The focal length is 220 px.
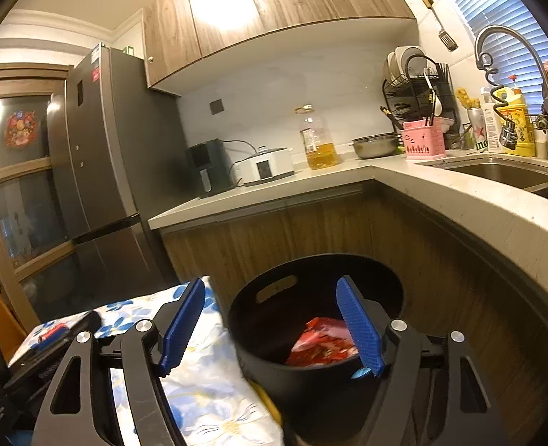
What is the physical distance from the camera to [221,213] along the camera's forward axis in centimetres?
88.7

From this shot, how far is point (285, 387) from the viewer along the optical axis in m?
0.18

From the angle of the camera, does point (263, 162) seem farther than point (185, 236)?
Yes

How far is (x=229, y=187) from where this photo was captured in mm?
1227

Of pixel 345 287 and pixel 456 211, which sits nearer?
pixel 345 287

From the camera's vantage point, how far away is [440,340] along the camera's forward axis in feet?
0.22

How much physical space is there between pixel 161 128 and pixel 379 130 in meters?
1.30

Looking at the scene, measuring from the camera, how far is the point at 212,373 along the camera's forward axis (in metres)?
0.24

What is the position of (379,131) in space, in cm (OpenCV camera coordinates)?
(64.1, -55.3, 116.6)

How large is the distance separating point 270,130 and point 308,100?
302 mm

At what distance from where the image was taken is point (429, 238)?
398 mm

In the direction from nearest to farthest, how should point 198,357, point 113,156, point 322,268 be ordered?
1. point 198,357
2. point 322,268
3. point 113,156

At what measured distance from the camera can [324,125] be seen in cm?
104.1

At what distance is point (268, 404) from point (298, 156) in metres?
1.26

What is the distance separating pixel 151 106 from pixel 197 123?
0.37m

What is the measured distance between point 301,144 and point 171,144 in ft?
2.60

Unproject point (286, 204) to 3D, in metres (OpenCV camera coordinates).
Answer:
(0.046, -0.070, 0.829)

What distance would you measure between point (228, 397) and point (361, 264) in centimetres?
26.6

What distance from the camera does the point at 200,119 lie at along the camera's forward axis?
4.355ft

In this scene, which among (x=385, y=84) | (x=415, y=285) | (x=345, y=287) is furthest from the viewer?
(x=385, y=84)

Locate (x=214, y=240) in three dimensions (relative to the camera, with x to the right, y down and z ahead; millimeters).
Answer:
(-253, 75, 928)

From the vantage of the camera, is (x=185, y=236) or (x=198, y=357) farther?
(x=185, y=236)

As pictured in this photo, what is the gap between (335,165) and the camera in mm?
1061
